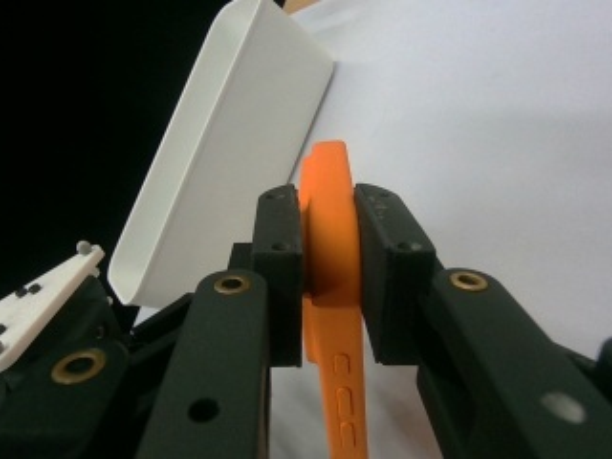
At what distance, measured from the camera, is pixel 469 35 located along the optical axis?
277mm

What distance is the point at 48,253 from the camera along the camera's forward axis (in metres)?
0.97

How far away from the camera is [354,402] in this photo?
0.396ft

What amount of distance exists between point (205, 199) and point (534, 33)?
247 millimetres

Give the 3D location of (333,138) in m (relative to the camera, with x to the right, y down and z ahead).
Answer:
(0.023, -0.077, 0.355)

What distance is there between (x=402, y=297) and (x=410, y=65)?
10.82 inches

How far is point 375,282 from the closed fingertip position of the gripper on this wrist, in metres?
0.03

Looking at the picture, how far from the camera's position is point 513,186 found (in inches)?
8.57

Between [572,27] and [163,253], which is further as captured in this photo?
[163,253]

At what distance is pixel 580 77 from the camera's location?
0.690ft

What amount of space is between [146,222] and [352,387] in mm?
329

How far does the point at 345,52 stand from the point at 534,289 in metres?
0.28

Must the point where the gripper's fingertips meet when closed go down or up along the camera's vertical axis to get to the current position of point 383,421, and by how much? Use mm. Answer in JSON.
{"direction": "down", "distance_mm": 97}

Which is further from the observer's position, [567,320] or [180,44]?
[180,44]

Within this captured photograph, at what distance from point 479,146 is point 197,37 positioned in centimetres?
106.4

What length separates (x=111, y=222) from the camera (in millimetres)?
1049

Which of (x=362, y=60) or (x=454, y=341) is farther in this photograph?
(x=362, y=60)

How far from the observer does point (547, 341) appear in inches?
2.37

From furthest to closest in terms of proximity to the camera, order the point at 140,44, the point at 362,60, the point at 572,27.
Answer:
the point at 140,44
the point at 362,60
the point at 572,27

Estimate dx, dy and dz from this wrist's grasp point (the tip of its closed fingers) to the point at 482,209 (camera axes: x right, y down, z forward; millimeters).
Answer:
(89, -19, 114)

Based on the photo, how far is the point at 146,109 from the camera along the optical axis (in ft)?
3.47

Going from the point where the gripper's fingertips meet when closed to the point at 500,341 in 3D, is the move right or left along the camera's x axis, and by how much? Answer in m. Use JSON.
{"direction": "right", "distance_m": 0.022}

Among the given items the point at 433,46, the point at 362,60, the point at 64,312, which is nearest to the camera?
the point at 64,312

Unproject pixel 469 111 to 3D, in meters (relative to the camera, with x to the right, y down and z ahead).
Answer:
(0.099, -0.072, 0.255)

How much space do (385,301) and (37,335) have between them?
14.4 centimetres

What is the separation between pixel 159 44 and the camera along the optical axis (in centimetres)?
105.5

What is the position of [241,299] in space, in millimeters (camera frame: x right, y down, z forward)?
(-11, 12, 71)
